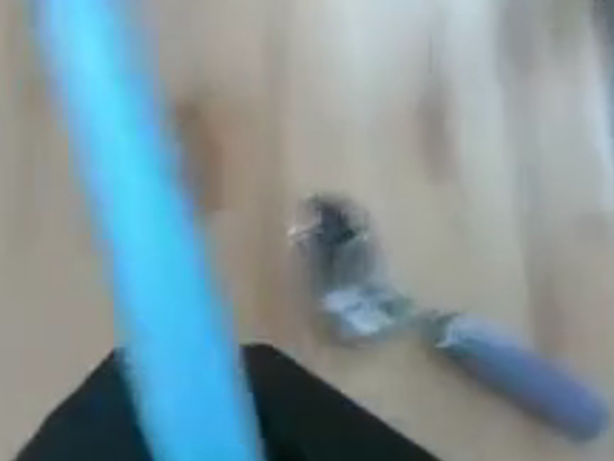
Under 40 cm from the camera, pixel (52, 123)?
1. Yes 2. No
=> 1
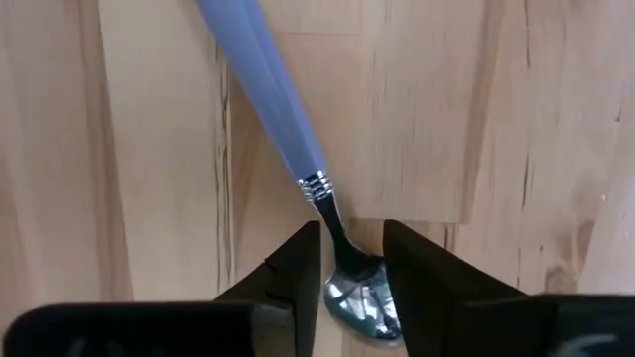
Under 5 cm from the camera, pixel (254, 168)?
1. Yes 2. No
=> 2
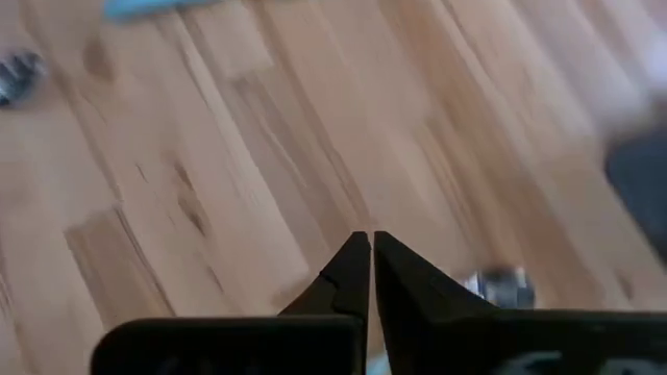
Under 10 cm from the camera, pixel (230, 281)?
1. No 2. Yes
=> 1
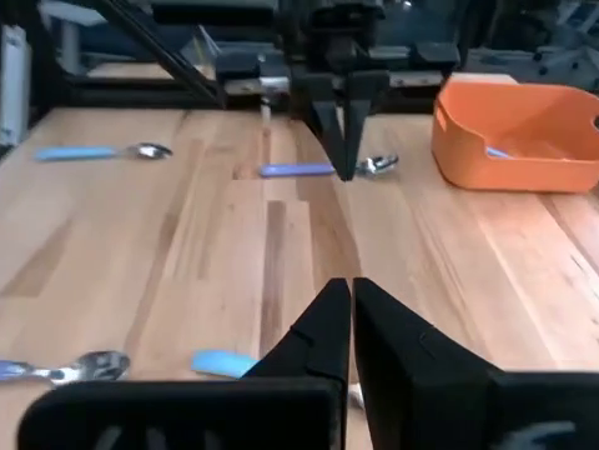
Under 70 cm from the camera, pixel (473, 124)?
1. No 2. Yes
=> 2
